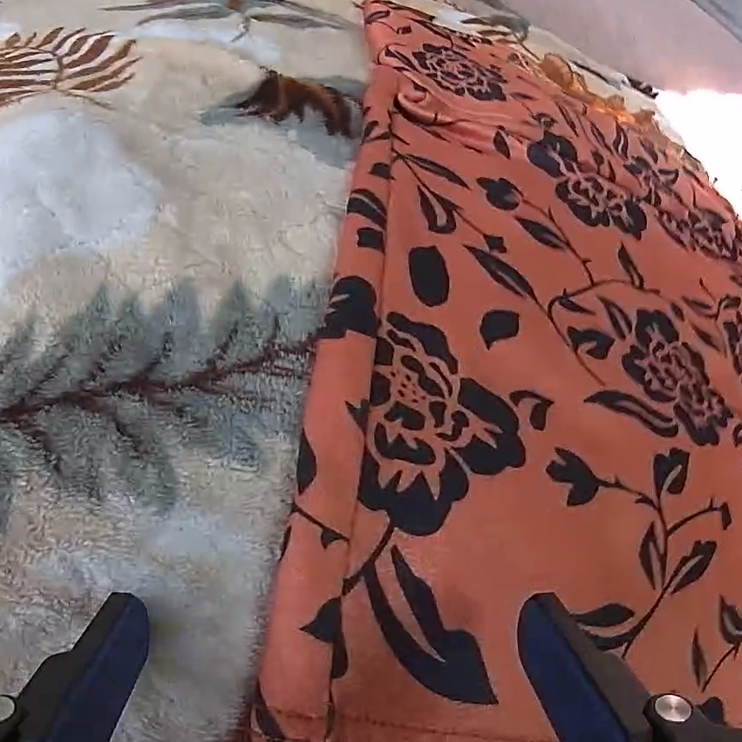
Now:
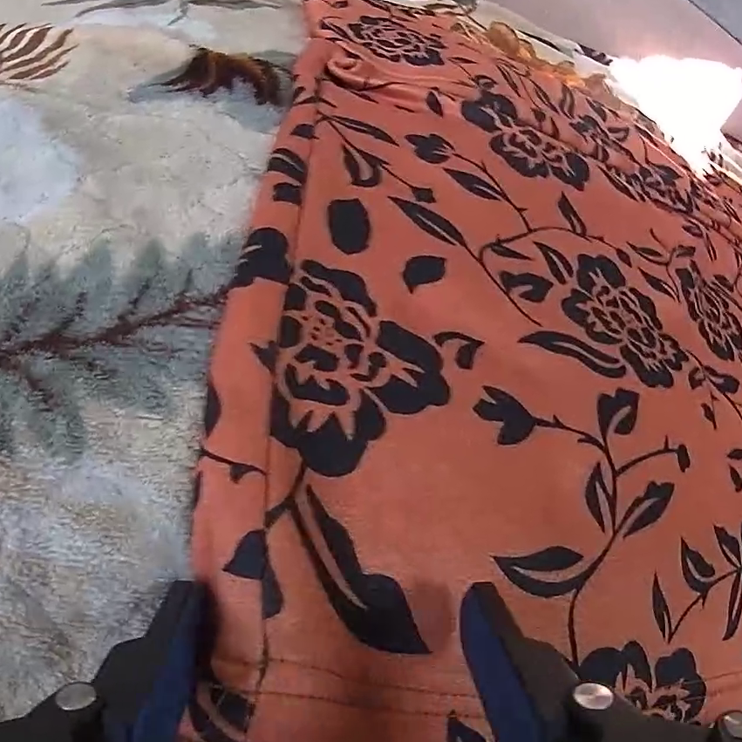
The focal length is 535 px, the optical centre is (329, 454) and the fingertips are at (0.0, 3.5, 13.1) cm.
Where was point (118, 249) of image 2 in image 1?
[202, 288]
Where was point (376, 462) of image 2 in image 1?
[458, 522]
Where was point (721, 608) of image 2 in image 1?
out of view
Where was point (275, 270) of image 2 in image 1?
[364, 323]
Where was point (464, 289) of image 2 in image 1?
[535, 346]
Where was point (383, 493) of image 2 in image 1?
[463, 552]
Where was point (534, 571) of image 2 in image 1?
[593, 627]
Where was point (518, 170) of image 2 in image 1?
[581, 219]
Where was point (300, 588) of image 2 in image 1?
[368, 650]
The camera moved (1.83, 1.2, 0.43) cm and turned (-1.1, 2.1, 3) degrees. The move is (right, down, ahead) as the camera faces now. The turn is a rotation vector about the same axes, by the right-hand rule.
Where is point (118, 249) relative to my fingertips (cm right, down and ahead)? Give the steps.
In image 1: (202, 288)
Lens distortion: too large to triangulate
Depth by eye ≈ 14.7 cm
Right of the camera ≈ -6.5 cm
Down from the camera ≈ -6.3 cm
From the fingertips = (right, down, depth) − fingertips = (-6.5, -6.3, 14.7) − (0.0, 3.5, 13.1) = (-6.5, -9.8, 1.6) cm
Between the fingers? no
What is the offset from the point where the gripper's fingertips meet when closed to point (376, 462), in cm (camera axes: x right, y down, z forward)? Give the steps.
In image 1: (458, 522)
Lens distortion: small
Without the rotation = (458, 522) rotated by (1.1, -2.1, -3) degrees = (440, 505)
Disparity in x = 440 − 376 = 64 px
Pixels from centre = 440 − 329 = 111 px
Depth = (focal length × move right − pixels from centre × move ahead) / disparity = (535 × 1.83 − 111 × 0.43) / 64 = (979.05 − 47.73) / 64 = 931.32 / 64 = 14.6 cm
Right of the camera = (x − centre x) × depth / focal length = (376 − 329) × 14.6 / 535 = 1.3 cm
Down from the camera = (y − centre y) × depth / focal length = (462 − 454) × 14.6 / 535 = 0.2 cm
From the fingertips = (right, down, depth) − fingertips = (1.3, 0.2, 14.6) − (0.0, 3.5, 13.1) = (1.3, -3.3, 1.5) cm
Between the fingers? no
